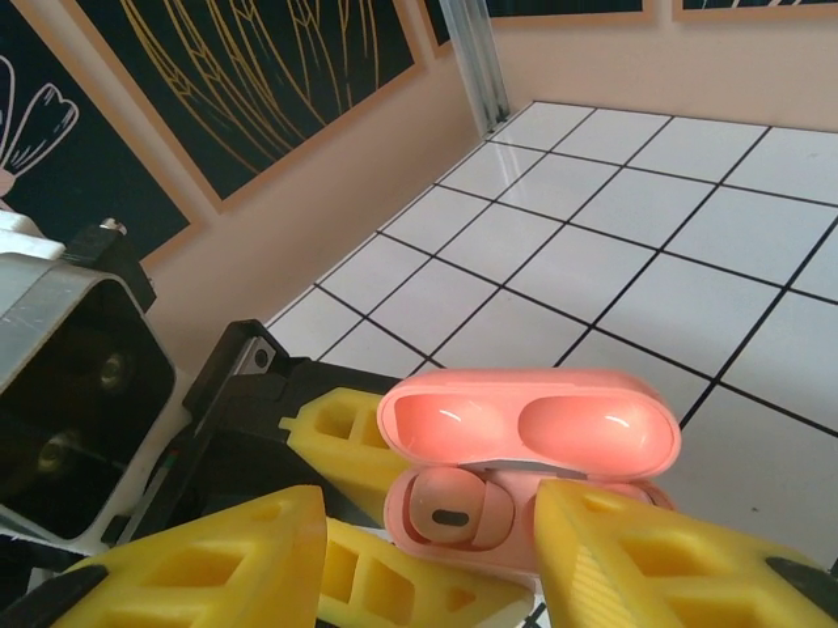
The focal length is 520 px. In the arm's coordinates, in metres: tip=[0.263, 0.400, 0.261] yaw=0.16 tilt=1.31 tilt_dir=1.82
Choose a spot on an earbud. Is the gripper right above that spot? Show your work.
Earbud: at (455, 509)
Spot straight below the gripper: (455, 546)
Gap right in the image ≈ 0.001 m
Gap up in the image ≈ 0.006 m
Image right, in the arm's axes = (cos(yaw), sin(yaw)) = (cos(0.16), sin(0.16)) = (0.987, 0.159)
Image up, in the arm's axes = (-sin(yaw), cos(yaw)) = (-0.159, 0.987)
Move = gap right × image right + gap up × image up = 0.001 × (0.987, 0.159) + 0.006 × (-0.159, 0.987) = (0.000, 0.006) m
Target = tip + move = (0.263, 0.400) + (0.000, 0.006) = (0.263, 0.406) m
Length of the move = √(0.000² + 0.006²) = 0.006 m
Lined up (within 0.02 m)? 0.006 < 0.02, so yes
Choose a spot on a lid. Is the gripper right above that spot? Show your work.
Lid: at (589, 424)
Spot straight below the gripper: (455, 546)
Gap right in the image ≈ 0.031 m
Gap up in the image ≈ 0.013 m
Image right, in the arm's axes = (cos(yaw), sin(yaw)) = (cos(0.16), sin(0.16)) = (0.987, 0.159)
Image up, in the arm's axes = (-sin(yaw), cos(yaw)) = (-0.159, 0.987)
Move = gap right × image right + gap up × image up = 0.031 × (0.987, 0.159) + 0.013 × (-0.159, 0.987) = (0.029, 0.018) m
Target = tip + move = (0.263, 0.400) + (0.029, 0.018) = (0.292, 0.418) m
Length of the move = √(0.029² + 0.018²) = 0.034 m
Lined up (within 0.02 m)? 0.034 ≥ 0.02, so no
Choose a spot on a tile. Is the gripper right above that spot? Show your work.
Tile: at (688, 310)
Spot straight below the gripper: (455, 546)
Gap right in the image ≈ 0.135 m
Gap up in the image ≈ 0.254 m
Image right, in the arm's axes = (cos(yaw), sin(yaw)) = (cos(0.16), sin(0.16)) = (0.987, 0.159)
Image up, in the arm's axes = (-sin(yaw), cos(yaw)) = (-0.159, 0.987)
Move = gap right × image right + gap up × image up = 0.135 × (0.987, 0.159) + 0.254 × (-0.159, 0.987) = (0.093, 0.272) m
Target = tip + move = (0.263, 0.400) + (0.093, 0.272) = (0.356, 0.672) m
Length of the move = √(0.093² + 0.272²) = 0.287 m
Lined up (within 0.02 m)? 0.287 ≥ 0.02, so no
